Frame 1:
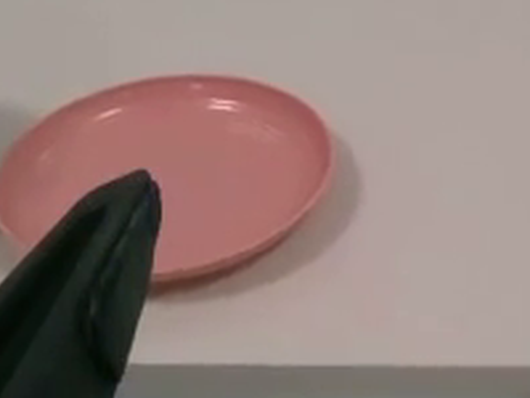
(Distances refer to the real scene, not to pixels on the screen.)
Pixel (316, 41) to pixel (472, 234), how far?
21.7 centimetres
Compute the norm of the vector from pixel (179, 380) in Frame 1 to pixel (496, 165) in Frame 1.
20.2 centimetres
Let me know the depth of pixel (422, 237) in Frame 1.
42.1 centimetres
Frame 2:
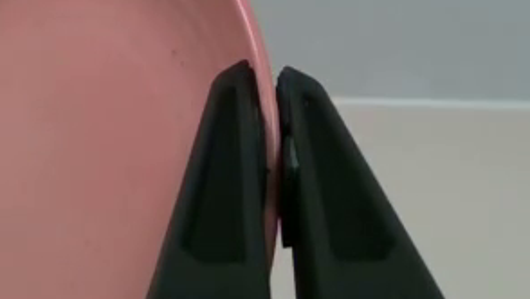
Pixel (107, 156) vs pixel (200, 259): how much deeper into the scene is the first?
7.6 centimetres
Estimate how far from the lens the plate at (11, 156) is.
16.8 centimetres
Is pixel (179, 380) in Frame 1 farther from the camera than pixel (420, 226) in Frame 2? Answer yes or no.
no
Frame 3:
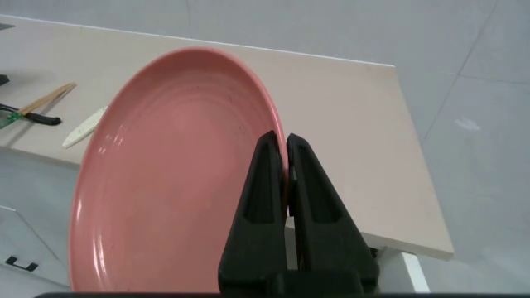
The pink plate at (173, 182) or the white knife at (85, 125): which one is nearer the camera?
the pink plate
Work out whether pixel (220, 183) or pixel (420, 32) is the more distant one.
pixel (420, 32)
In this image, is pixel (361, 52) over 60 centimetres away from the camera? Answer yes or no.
yes
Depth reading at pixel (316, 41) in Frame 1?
58.3 centimetres
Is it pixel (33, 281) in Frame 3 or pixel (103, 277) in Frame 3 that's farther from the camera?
pixel (33, 281) in Frame 3
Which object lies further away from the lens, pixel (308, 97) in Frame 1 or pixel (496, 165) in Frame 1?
pixel (308, 97) in Frame 1
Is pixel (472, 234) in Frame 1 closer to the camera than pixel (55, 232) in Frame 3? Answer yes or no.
yes
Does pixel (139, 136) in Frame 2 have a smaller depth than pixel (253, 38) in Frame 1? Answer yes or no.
yes
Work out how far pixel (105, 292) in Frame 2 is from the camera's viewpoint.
14.9 centimetres
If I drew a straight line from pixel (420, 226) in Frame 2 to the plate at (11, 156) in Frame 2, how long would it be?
42.1 centimetres
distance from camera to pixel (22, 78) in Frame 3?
61.3 centimetres
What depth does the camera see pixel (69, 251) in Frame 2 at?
15.6 centimetres
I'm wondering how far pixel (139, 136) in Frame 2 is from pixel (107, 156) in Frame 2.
1.2 centimetres
